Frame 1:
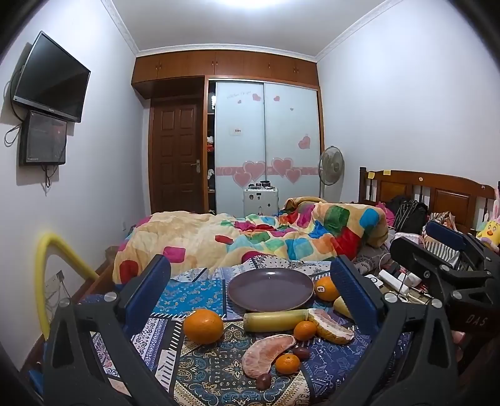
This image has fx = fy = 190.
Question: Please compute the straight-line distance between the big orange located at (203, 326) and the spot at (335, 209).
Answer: About 0.83 m.

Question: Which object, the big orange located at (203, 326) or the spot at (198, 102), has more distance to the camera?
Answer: The spot at (198, 102).

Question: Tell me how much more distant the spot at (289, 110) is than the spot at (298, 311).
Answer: About 1.95 m.

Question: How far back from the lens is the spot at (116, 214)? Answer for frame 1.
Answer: About 1.69 m.

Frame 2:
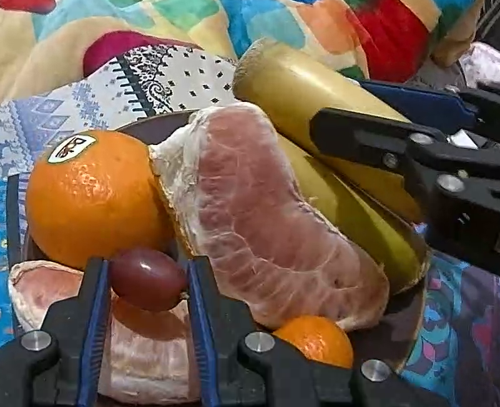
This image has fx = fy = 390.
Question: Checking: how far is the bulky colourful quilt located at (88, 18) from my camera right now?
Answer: About 0.33 m.

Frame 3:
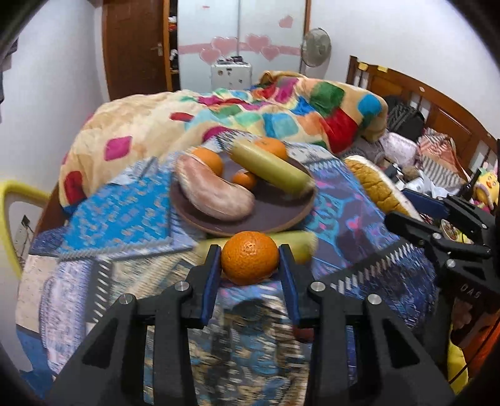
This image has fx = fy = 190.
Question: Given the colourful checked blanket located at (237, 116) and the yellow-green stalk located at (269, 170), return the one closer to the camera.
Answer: The yellow-green stalk.

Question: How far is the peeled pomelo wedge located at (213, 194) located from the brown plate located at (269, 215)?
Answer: About 0.07 m.

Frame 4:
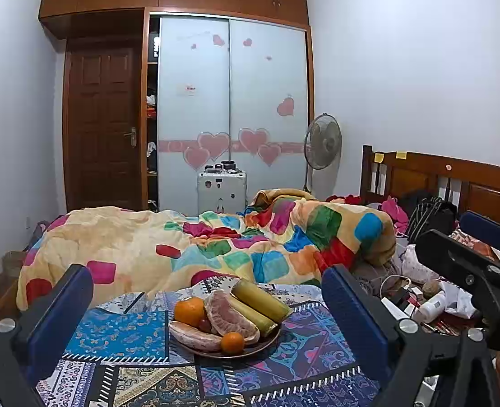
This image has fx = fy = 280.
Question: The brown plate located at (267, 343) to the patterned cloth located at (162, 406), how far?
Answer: About 0.19 m.

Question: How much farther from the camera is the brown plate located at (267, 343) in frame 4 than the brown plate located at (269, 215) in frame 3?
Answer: 0.17 m.

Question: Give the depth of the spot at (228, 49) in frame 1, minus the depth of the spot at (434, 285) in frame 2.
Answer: 1.71 m.

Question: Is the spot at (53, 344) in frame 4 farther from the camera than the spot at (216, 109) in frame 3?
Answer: No.

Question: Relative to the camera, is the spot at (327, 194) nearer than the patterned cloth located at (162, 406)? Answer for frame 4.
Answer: No.

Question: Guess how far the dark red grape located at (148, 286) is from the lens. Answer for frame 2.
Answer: About 0.11 m.

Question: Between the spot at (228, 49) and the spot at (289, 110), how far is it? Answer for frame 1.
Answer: About 1.17 m.

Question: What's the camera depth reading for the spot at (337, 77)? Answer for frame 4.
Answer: About 2.06 m.

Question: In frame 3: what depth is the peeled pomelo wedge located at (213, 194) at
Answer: About 0.20 m.

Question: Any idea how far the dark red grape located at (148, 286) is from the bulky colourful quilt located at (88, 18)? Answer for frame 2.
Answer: About 0.33 m.

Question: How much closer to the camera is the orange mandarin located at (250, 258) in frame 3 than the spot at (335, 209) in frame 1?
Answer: 0.79 m.

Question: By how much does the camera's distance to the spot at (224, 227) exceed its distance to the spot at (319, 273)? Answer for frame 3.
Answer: About 0.03 m.

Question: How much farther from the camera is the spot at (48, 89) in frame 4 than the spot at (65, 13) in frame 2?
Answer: 1.69 m.

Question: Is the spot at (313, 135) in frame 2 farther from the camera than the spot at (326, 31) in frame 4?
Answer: No.

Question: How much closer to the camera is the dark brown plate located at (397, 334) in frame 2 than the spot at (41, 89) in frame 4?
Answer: 1.67 m.

